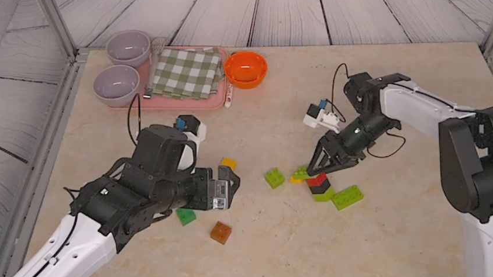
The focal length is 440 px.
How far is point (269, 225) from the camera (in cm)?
90.8
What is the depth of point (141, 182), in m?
0.58
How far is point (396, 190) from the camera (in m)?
0.96
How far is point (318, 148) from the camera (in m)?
0.89
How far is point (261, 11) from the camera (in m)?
1.18
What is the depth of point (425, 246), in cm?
88.1
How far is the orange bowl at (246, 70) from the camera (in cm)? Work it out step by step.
Opposite edges: (224, 70), (268, 70)
Real size ≈ 11.4 cm
Size in the image = 268 - 224 = 44 px
Distance = focal length * real size / size in the image = 440 * 11.4 / 44 = 114.0 cm
